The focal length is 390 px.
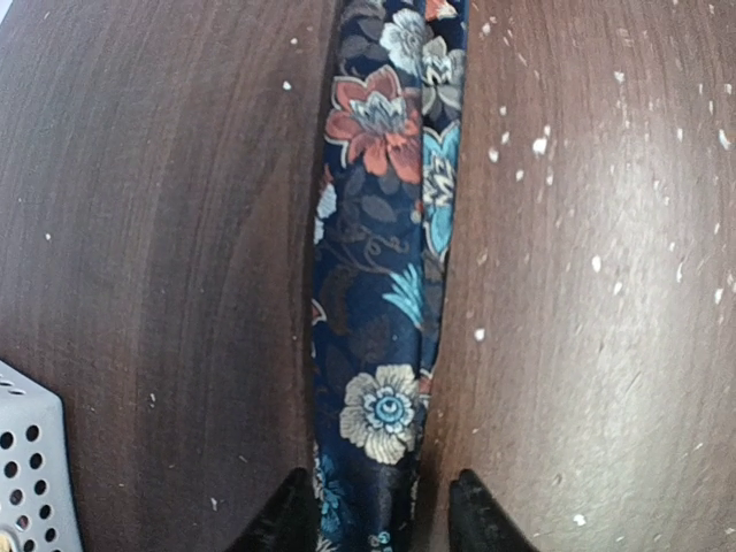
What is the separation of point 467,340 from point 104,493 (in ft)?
0.602

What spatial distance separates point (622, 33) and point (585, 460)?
0.150 meters

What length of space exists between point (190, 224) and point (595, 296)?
0.459 ft

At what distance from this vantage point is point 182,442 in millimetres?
128

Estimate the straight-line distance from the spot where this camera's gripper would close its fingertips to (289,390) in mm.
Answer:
45

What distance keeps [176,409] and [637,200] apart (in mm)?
177

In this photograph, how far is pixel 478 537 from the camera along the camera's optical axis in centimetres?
6.6

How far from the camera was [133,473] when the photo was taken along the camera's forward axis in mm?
134

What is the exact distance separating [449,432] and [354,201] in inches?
2.85

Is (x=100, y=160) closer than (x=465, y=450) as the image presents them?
No

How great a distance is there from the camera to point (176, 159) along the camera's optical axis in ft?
0.443

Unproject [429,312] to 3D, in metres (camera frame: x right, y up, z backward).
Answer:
(0.013, -0.006, -0.100)

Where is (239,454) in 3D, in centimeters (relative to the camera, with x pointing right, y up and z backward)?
(-4.9, -5.9, -12.3)

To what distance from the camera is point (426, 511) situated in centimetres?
10.9

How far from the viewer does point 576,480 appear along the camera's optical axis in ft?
0.330

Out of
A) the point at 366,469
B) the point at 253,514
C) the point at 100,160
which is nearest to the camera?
the point at 366,469

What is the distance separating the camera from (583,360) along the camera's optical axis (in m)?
0.103

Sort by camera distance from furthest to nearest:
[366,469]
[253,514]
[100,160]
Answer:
[100,160] → [253,514] → [366,469]

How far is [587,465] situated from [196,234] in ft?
0.508

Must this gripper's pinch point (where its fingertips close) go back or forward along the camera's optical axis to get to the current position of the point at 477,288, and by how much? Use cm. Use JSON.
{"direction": "forward", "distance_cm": 1.7}

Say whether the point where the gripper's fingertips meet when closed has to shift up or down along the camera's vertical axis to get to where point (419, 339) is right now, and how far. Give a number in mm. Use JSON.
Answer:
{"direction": "up", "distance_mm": 40}

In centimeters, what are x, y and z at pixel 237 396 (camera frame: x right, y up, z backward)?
(-4.8, -3.7, -12.4)

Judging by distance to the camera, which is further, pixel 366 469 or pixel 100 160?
pixel 100 160

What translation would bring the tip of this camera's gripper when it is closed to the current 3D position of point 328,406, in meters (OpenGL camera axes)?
(-0.014, 0.023, -0.001)

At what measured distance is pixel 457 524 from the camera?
3.44 inches

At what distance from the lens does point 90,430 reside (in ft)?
0.460

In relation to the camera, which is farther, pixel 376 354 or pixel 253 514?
pixel 253 514
